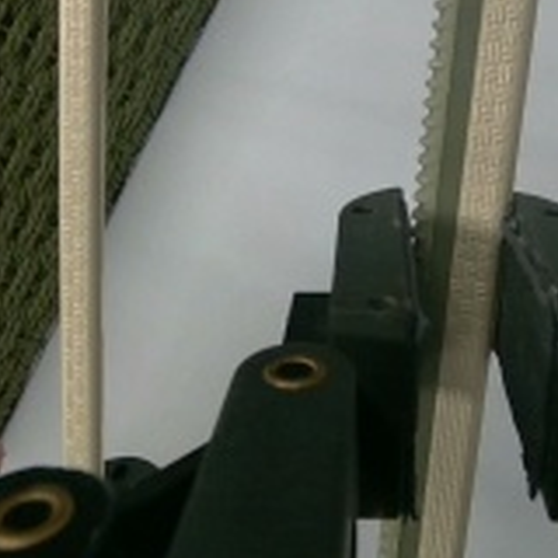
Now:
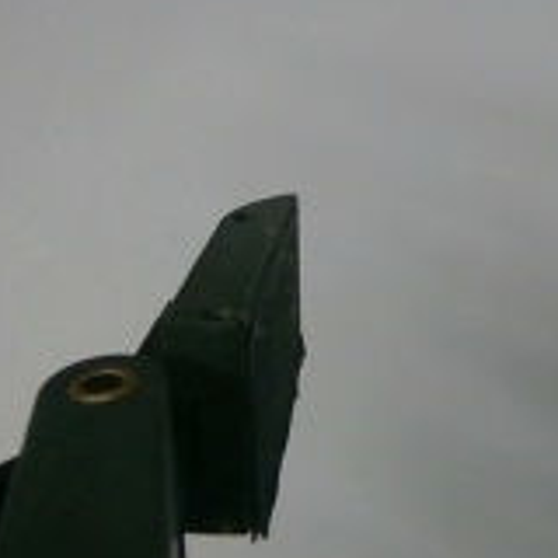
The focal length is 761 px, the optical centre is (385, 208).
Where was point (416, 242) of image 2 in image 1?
out of view
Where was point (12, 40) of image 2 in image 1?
[400, 169]
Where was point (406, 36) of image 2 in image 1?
out of view
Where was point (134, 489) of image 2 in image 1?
on the gripper
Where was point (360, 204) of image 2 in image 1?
out of view
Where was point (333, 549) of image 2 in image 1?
out of view
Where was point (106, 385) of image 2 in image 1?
on the gripper
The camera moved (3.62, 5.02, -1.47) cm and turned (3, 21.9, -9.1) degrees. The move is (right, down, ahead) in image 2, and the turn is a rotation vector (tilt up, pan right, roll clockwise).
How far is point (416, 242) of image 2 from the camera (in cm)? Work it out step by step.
Match in image 1: out of view, so can't triangulate
Depth ≈ 18.3 cm
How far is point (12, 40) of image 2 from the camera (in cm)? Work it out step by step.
Match in image 1: (400, 169)
Lens distortion: small
Without the rotation = (400, 169) rotated by (-3, -21.9, 9.1) degrees = (101, 187)
Parallax in y = 187 - 40 = 147 px
Pixels from centre = 187 - 208 = -21 px
Depth = (focal length × move down - pixels from centre × move ahead) / parallax = (761 × 5.02 - (-21) × (-1.47)) / 147 = (3820.22 - 30.87) / 147 = 3789.35 / 147 = 25.8 cm
